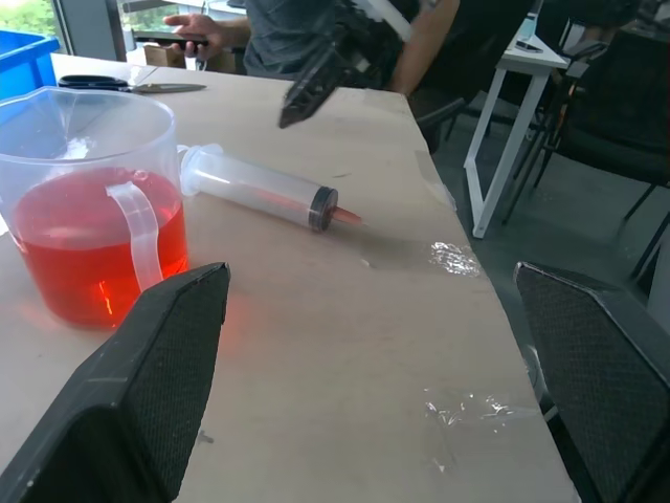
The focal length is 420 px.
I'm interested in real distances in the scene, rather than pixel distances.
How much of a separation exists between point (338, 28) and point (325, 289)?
0.180 meters

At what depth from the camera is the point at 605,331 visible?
6.8cm

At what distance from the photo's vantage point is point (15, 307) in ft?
0.745

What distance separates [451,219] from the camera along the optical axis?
352mm

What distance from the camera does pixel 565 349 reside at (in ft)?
0.264

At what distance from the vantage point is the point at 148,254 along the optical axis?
19.7 cm

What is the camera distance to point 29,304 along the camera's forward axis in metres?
0.230

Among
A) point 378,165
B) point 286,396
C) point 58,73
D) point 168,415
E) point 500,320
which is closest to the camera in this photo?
point 168,415

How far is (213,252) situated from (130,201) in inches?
3.98

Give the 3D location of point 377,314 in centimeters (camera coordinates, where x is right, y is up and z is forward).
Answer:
(2.5, -3.4, 25.4)

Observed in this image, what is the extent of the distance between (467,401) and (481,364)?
0.029m

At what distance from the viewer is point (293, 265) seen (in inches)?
11.02

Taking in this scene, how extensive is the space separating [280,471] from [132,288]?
12.2 centimetres

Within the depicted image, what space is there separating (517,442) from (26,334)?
0.835 ft

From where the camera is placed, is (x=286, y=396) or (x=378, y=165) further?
(x=378, y=165)

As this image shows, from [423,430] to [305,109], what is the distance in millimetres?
236

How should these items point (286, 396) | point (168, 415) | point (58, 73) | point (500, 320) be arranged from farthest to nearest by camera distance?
point (58, 73) → point (500, 320) → point (286, 396) → point (168, 415)

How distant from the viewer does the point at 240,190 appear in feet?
1.071

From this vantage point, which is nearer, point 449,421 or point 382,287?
point 449,421

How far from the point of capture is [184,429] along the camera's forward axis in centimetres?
7.3

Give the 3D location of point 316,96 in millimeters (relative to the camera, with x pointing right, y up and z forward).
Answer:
(-15, 121, 306)

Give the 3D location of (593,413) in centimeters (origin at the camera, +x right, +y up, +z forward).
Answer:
(4.5, -2.7, 7.3)
